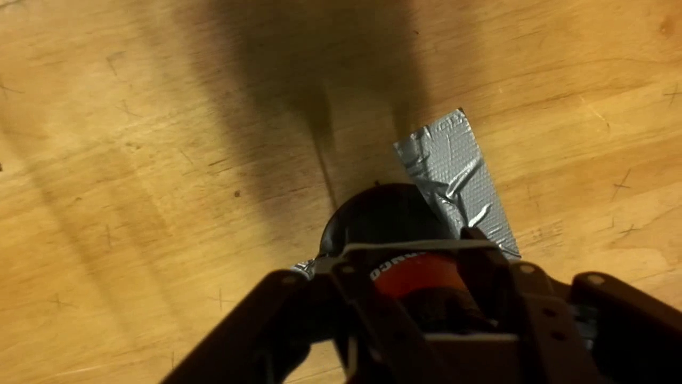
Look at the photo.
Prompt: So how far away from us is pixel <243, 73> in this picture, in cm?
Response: Somewhere near 23.3 centimetres.

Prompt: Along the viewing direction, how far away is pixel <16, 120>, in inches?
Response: It's roughly 9.2 inches from the lens.

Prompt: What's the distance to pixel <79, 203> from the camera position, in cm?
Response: Around 25.3 centimetres.

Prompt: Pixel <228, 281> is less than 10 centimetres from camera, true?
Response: no

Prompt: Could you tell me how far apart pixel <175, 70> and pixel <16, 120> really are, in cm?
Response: It comes to 10.0 centimetres.

